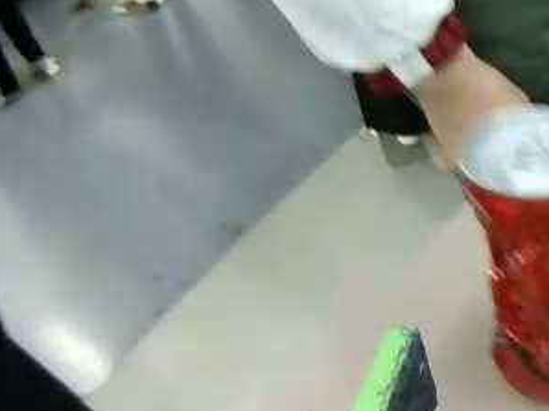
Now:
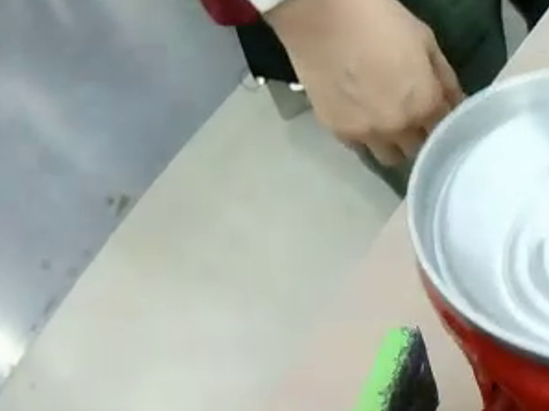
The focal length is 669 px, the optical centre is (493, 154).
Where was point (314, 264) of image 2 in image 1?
[406, 296]
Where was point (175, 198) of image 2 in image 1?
[285, 229]
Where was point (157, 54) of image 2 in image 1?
[275, 101]
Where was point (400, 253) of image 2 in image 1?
[471, 218]
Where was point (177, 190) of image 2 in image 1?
[287, 223]
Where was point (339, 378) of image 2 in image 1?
[427, 284]
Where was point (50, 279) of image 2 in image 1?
[161, 291]
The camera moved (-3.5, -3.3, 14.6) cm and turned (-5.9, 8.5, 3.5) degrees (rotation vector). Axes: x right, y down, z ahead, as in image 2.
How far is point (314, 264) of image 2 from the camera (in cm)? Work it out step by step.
In image 1: (406, 296)
Lens distortion: too large to triangulate
Depth by eye ≈ 122.7 cm
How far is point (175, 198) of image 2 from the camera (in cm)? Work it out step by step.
In image 1: (285, 229)
Lens distortion: too large to triangulate
Depth by eye ≈ 137.0 cm
